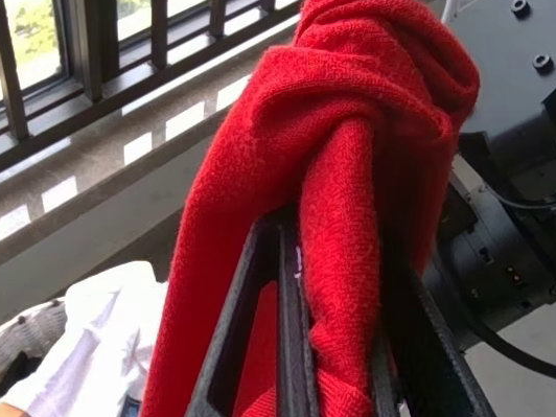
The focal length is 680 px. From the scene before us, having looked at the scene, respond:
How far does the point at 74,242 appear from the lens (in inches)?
40.58

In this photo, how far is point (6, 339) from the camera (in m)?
0.74

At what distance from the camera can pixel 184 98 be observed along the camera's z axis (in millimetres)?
1134

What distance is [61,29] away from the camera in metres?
0.98

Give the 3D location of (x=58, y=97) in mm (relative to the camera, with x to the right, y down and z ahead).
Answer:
(-327, -163, 1008)

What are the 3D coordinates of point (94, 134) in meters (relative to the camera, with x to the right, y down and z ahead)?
(-0.284, -0.113, 1.049)

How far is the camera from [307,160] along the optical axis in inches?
4.29

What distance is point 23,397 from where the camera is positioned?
2.245ft

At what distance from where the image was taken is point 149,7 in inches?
42.16

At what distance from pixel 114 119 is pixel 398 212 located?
1008 millimetres

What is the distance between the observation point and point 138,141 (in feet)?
3.46

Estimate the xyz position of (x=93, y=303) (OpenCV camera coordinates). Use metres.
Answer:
(-0.208, 0.107, 0.751)

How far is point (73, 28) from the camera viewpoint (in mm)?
966
